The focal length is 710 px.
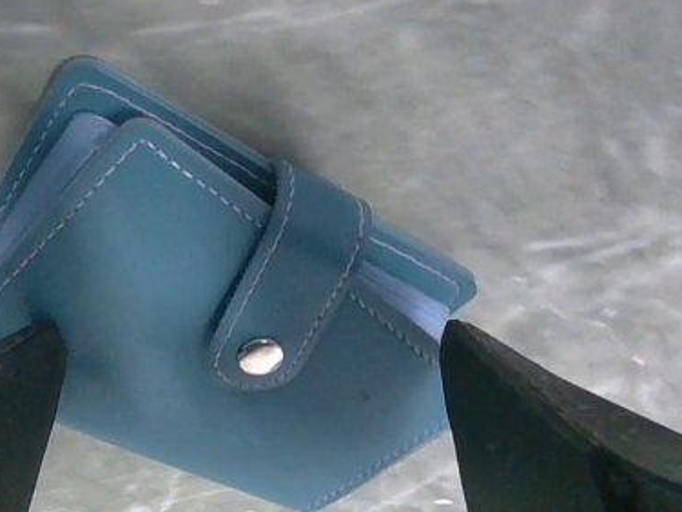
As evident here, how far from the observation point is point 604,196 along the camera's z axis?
174 millimetres

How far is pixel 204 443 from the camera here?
0.499ft

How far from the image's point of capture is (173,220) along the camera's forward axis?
0.12 metres

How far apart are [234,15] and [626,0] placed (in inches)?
3.09

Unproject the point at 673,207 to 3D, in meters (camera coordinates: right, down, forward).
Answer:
(0.082, -0.012, 0.183)

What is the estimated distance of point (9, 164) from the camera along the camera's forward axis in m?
0.13

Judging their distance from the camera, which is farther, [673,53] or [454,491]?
[454,491]

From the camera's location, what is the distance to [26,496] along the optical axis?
124mm

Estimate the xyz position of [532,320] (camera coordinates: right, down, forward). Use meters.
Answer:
(0.050, 0.017, 0.194)

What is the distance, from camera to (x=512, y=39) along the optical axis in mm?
143

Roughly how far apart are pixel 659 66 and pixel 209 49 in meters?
0.10

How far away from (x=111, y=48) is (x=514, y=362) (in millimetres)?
87

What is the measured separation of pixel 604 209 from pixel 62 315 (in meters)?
0.13

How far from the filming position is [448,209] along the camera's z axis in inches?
6.46

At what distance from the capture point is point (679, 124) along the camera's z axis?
6.59 inches

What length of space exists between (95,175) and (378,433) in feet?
0.27

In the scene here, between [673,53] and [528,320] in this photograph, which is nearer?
[673,53]

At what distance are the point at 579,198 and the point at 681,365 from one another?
0.08 m

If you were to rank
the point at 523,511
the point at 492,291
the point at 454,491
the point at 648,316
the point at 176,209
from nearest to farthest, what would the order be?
the point at 523,511 → the point at 176,209 → the point at 492,291 → the point at 648,316 → the point at 454,491

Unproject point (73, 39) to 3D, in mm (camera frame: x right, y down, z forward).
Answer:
(-47, -38, 120)

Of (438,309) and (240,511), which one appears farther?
(240,511)

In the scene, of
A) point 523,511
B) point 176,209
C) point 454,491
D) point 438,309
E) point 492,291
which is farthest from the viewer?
point 454,491

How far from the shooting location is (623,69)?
0.506ft
